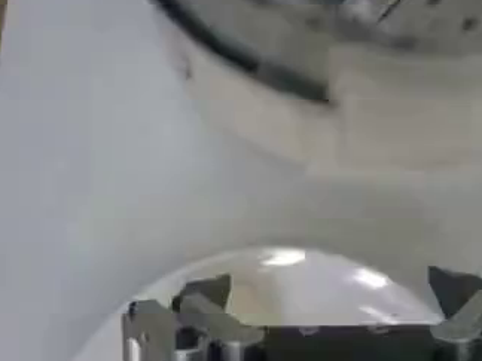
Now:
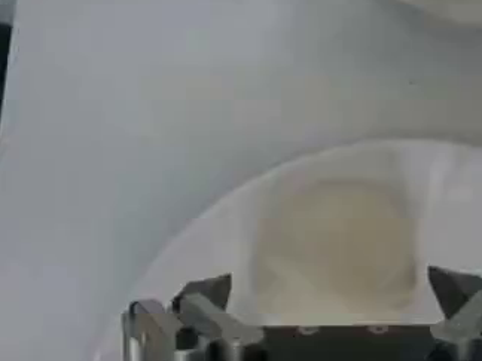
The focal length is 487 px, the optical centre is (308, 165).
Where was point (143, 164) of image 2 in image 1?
[75, 275]
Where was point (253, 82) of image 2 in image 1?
[157, 210]
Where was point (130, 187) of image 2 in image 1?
[64, 294]
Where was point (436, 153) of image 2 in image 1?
[284, 257]
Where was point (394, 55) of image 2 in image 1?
[259, 185]
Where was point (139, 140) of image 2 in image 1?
[71, 257]
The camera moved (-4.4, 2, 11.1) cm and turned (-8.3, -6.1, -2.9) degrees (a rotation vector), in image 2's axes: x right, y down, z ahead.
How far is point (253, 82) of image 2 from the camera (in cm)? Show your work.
Same point in image 1: (157, 210)
Lens distortion: small
With the camera's turn undone = (157, 210) rotated by (8.3, 6.1, 2.9) degrees = (212, 133)
Parallax in y = 133 - 82 = 51 px
Pixels from centre = 133 - 165 = -32 px
Depth = (focal length · move down - pixels from centre · move ahead) / parallax = (487 · 2 - (-32) · 11.1) / 51 = (974 - (-355.2)) / 51 = 1329.2 / 51 = 26.1 cm
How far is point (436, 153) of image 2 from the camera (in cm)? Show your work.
Same point in image 1: (284, 257)
Lens distortion: small
With the camera's turn undone = (284, 257) rotated by (8.3, 6.1, 2.9) degrees = (333, 185)
Parallax in x = 333 - 436 = -103 px
Pixels from centre = 333 - 308 = 25 px
Depth = (focal length · move right - pixels from centre · move ahead) / parallax = (487 · (-4.4) - 25 · 11.1) / (-103) = (-2142.8 - 277.5) / (-103) = -2420.3 / (-103) = 23.5 cm
